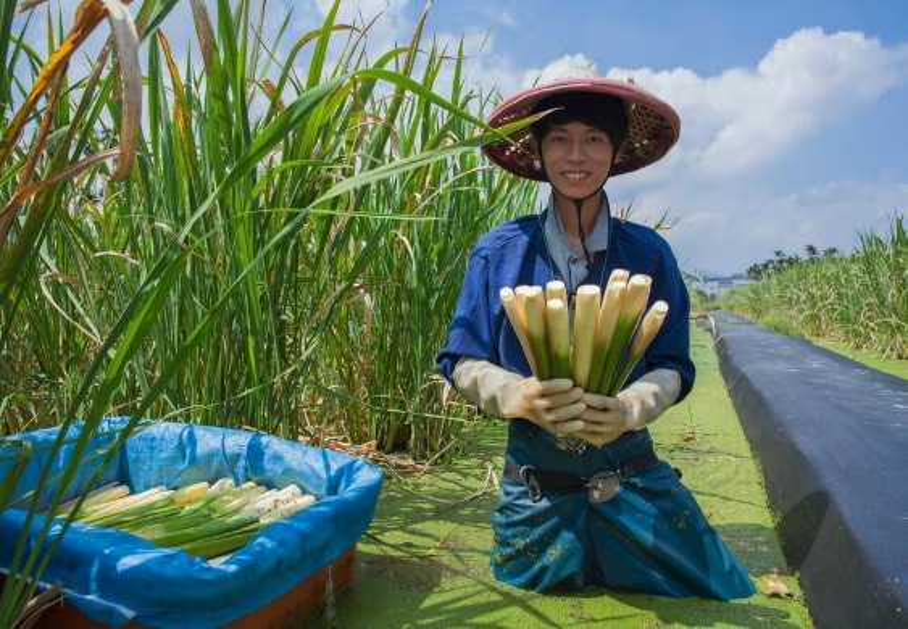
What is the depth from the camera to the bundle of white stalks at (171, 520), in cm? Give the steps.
Opposite edges: (60, 505), (312, 505)
True size across the line of sight ≈ 35.0 cm
Size in the image = 312 − 60 = 252 px
Focal length ≈ 750 px
Depth = focal length × true size ÷ size in the image = 750 × 35.0 ÷ 252 = 104.2 cm
